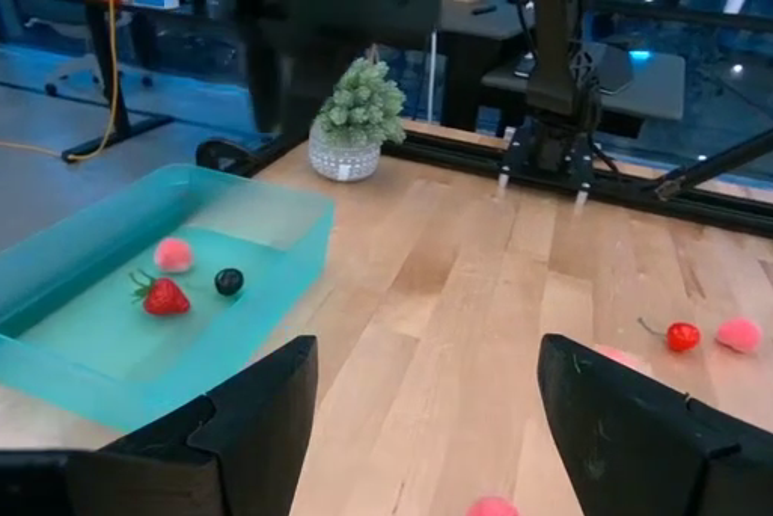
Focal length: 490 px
Operator: A hand reaching in from which edge of the photo is less likely to knock the dark berry, left or right?
Robot: right
Operator: If the camera had to face away from the dark berry, which way would it rotate, left or right?
Robot: right
